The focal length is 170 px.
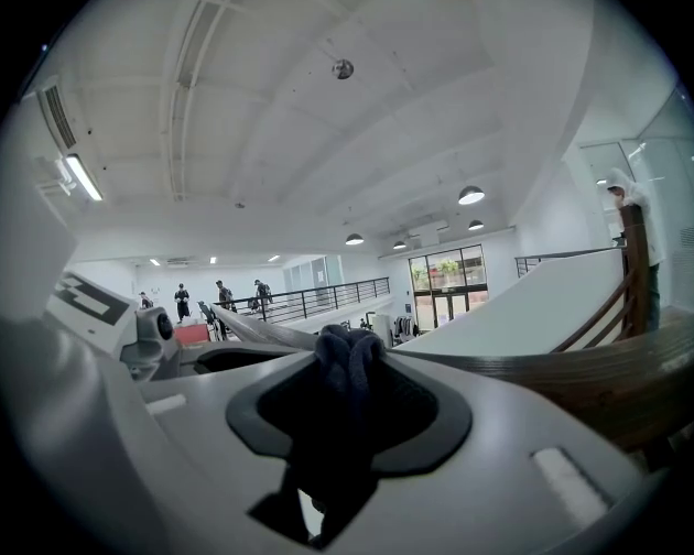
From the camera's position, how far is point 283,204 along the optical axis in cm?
423.5

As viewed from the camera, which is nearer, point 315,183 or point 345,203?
point 315,183

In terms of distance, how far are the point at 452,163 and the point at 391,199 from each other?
6.501 feet

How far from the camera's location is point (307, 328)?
15.063ft

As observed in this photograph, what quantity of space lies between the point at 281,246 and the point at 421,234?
467.4 centimetres

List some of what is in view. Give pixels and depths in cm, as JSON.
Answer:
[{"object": "cloth", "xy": [348, 352], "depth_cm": 10.5}]

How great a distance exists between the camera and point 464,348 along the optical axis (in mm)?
1252

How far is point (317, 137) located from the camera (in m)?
2.351

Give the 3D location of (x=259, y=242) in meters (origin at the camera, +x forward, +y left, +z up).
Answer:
(4.113, 2.347, 0.916)

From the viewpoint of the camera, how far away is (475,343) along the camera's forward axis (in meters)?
1.185

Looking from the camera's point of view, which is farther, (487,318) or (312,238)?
(312,238)

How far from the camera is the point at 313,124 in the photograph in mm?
2091

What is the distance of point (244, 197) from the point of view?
354.0 centimetres

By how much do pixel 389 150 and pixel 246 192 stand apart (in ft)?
11.058

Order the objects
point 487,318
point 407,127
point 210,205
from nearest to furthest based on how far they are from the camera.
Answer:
point 487,318 → point 407,127 → point 210,205

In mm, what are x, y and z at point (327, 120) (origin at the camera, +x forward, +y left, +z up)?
(2039, 327, 2509)

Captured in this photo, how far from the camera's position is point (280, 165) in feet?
9.406

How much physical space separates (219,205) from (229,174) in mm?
933
